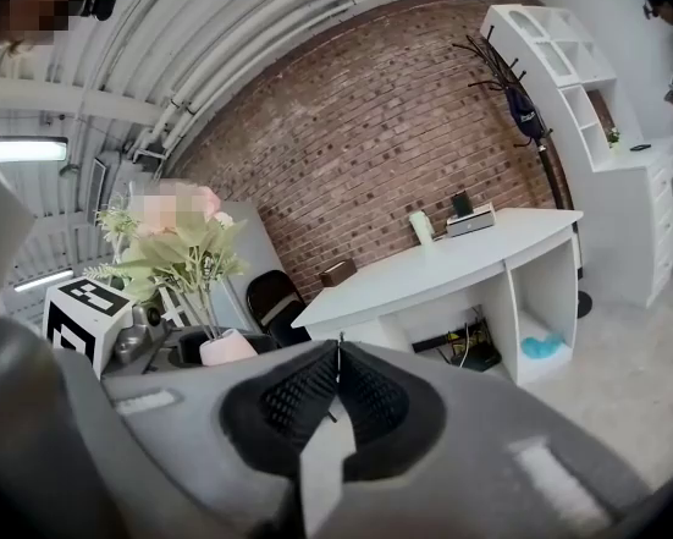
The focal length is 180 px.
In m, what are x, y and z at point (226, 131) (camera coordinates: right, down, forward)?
(-0.980, -1.204, 1.226)

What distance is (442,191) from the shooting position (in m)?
0.97

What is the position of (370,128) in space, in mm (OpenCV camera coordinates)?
(222, -886, 972)

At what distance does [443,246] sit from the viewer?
835mm

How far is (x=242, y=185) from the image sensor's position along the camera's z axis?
4.331ft

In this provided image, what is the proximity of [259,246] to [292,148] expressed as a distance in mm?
737

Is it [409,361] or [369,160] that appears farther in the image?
[369,160]

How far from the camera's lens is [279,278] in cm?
119.0

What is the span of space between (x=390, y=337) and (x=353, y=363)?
2.561 feet

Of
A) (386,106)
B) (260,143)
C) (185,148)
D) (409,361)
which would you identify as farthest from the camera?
(185,148)

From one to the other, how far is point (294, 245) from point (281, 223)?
7.73 inches

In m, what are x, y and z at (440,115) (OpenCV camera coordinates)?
(0.655, -0.939, 0.833)

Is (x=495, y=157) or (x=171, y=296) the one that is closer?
(x=495, y=157)

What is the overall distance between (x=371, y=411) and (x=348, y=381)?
0.076ft

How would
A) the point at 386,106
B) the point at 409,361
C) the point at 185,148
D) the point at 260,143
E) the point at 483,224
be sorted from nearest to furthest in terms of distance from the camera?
1. the point at 409,361
2. the point at 483,224
3. the point at 386,106
4. the point at 260,143
5. the point at 185,148

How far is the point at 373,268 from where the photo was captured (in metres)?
1.10

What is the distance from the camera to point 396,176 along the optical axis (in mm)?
1025

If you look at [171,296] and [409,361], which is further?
[171,296]

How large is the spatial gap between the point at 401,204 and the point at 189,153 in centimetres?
212.3

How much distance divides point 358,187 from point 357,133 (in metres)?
0.36

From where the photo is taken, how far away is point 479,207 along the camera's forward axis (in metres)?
0.94

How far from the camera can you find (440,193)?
983mm

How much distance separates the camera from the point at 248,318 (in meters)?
0.88
